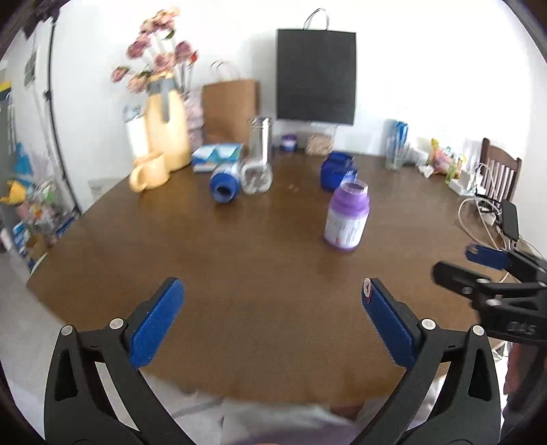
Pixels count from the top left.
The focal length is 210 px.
Which is nearer to us in this shot, pixel (309, 67) or pixel (264, 358)? Use a full sentence.
Answer:
Depth-wise, of pixel (309, 67) and pixel (264, 358), the nearer is pixel (264, 358).
Does pixel (139, 77) or pixel (268, 334) sit farther from the camera? Use a full sentence.
Answer:
Measured from the camera, the farther of pixel (139, 77) and pixel (268, 334) is pixel (139, 77).
So how far away from us is pixel (284, 180) in this picture? Report lengths in m. Use a full sentence.
Answer:
From the lens, pixel (284, 180) is about 0.529 m away.
Pixel (264, 203): less than 0.27 m from camera? Yes or no?
Answer:
No
Pixel (160, 136) — depth? Report lengths in m. Use a full sentence.
Answer:
In this image, the depth of pixel (160, 136) is roughly 0.515 m.
What's the length of the vector from pixel (139, 77) to pixel (264, 358)? Report lengths in m. Use a full sentence.
Answer:
The actual distance between pixel (139, 77) and pixel (264, 358) is close to 0.820 m.
What's the length of the vector from pixel (309, 67) to pixel (284, 180)? Report lengths in m. Use a full sentence.
Answer:
The real-world distance between pixel (309, 67) and pixel (284, 180) is approximately 0.369 m.
